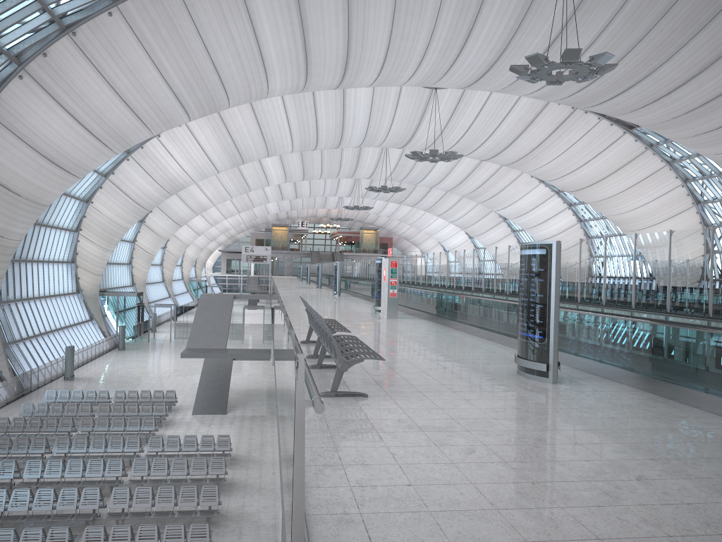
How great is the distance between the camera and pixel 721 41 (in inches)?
1137

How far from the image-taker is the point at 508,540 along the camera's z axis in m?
3.34

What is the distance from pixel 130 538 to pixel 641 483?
40.1ft

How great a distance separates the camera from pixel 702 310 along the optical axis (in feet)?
30.3

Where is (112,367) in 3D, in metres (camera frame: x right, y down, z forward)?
(-15.41, 5.97, 38.78)

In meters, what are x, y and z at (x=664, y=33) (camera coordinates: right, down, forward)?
(13.95, -10.90, 28.73)

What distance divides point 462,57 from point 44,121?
63.6 ft

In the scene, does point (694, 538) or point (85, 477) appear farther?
point (85, 477)

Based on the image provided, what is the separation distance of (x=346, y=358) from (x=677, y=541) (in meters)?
4.31

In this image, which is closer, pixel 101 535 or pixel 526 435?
pixel 526 435

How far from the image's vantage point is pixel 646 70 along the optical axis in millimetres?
31110

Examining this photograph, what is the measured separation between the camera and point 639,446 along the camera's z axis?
528 cm

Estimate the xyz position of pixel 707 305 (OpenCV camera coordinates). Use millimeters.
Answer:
(5061, 510, 9132)

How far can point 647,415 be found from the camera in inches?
256

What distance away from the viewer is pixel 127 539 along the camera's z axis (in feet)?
42.9

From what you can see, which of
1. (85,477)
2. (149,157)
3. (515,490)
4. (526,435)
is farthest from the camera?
(149,157)

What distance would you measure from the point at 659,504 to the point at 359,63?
29186 millimetres

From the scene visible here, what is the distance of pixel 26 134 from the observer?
2626 cm

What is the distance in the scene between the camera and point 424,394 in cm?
730

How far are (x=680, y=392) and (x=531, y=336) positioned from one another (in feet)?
6.40

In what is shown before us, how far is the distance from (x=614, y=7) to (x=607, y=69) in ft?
19.5

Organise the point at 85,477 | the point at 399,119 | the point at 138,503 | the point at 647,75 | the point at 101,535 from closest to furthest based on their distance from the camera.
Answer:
the point at 101,535 < the point at 138,503 < the point at 85,477 < the point at 647,75 < the point at 399,119

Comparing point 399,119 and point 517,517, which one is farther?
point 399,119
